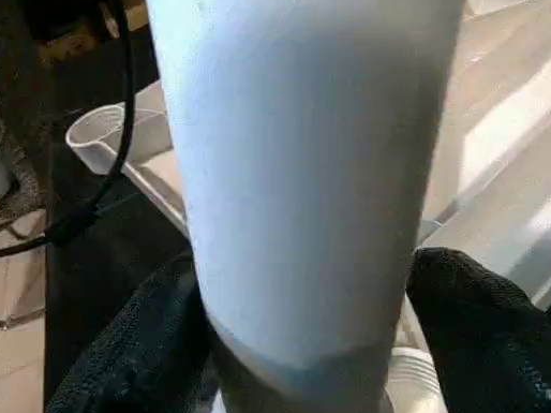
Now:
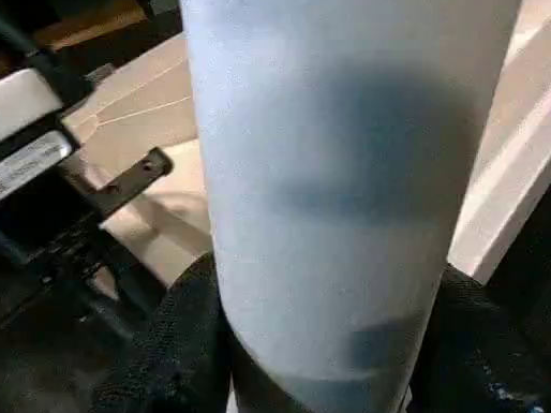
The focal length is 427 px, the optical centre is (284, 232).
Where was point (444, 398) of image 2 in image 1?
on the gripper
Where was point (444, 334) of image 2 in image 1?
on the gripper
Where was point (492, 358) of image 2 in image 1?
on the gripper
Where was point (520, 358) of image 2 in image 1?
on the gripper
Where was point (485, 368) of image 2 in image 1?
on the gripper
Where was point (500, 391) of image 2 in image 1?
on the gripper
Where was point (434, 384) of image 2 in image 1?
on the gripper
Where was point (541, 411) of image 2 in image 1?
on the gripper
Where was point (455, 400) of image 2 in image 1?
on the gripper
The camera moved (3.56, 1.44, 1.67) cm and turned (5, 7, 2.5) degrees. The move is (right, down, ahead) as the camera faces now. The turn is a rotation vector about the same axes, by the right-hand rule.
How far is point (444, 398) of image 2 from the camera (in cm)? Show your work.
Match in image 1: it moves with the camera, so can't triangulate
Depth ≈ 7.0 cm
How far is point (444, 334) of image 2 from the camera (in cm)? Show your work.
Match in image 1: it moves with the camera, so can't triangulate
Depth ≈ 7.0 cm
